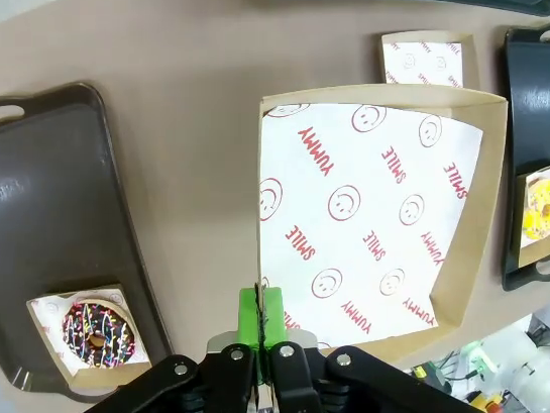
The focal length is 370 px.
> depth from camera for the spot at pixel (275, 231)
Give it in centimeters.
15.0
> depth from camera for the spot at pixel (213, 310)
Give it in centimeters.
43.6
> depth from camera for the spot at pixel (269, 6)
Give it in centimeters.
34.2
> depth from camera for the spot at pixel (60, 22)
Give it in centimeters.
30.8
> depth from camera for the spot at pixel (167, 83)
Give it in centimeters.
34.9
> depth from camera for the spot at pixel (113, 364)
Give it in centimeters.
39.1
